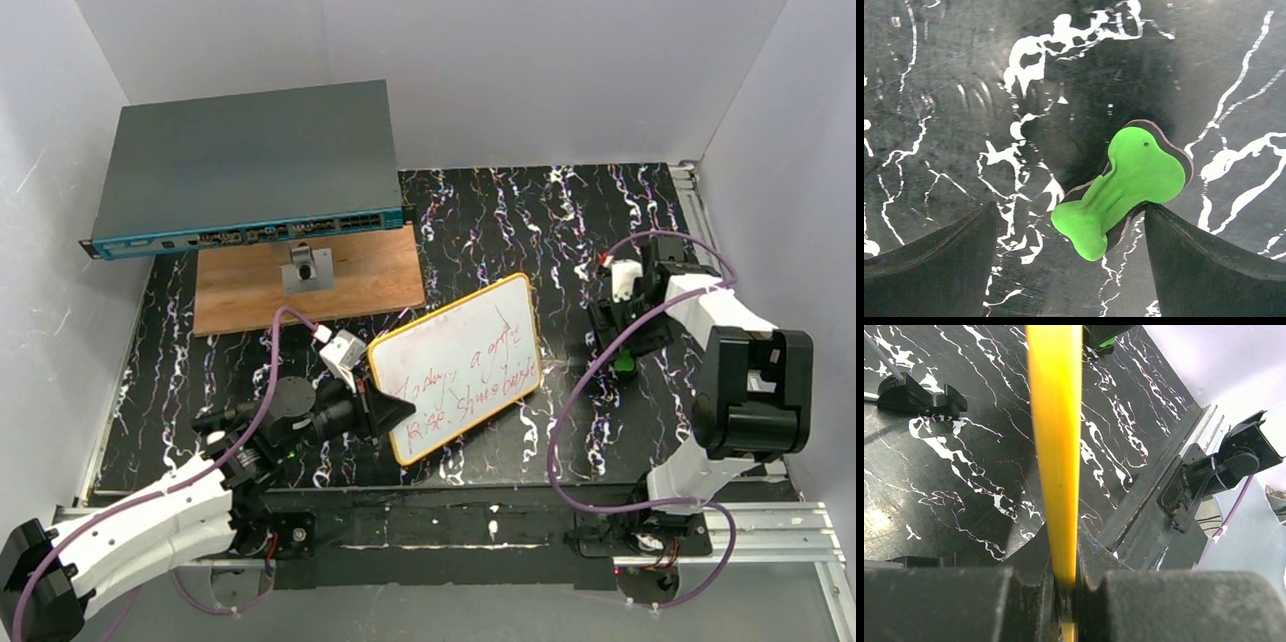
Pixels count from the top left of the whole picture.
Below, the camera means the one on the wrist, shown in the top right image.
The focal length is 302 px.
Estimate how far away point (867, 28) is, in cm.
12.8
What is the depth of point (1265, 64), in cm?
12.3
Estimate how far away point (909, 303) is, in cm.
6.7
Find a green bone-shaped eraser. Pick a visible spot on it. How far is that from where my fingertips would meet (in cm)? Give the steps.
Where the fingertips would meet: pixel (1059, 203), depth ≈ 14.9 cm
Green bone-shaped eraser: pixel (1119, 189), depth ≈ 13.7 cm
Forward = object depth − fingertip depth = 13.7 − 14.9 = -1.2 cm
Right of the fingertips ≈ 2.8 cm
Down from the fingertips ≈ -0.7 cm
Total distance = √(forward² + right² + down²) = √((-1.2)² + 2.8² + (-0.7)²) = 3.1 cm
